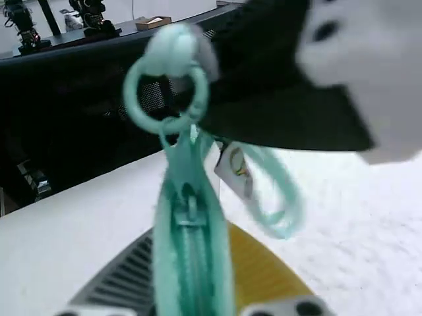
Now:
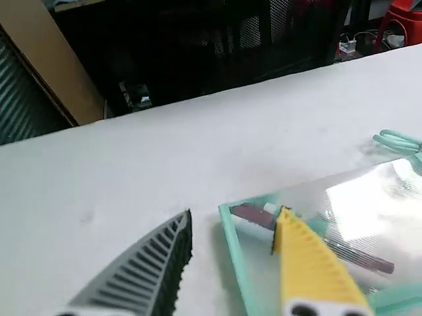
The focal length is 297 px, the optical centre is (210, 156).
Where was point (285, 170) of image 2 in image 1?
hidden
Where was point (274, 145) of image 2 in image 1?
hidden
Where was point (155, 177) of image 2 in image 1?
[54, 289]
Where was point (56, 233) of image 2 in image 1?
out of view
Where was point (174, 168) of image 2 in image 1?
[74, 272]
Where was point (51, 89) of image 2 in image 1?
out of view
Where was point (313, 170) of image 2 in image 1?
hidden
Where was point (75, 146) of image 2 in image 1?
out of view
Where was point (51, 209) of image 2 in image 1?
out of view
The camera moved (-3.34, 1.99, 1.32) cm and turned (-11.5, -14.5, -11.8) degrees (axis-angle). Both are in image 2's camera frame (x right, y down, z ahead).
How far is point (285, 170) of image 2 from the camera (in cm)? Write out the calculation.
Same point in image 1: hidden, so can't triangulate
Estimated depth ≈ 33.9 cm
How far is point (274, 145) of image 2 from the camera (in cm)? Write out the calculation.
Same point in image 1: hidden, so can't triangulate
Estimated depth ≈ 37.3 cm
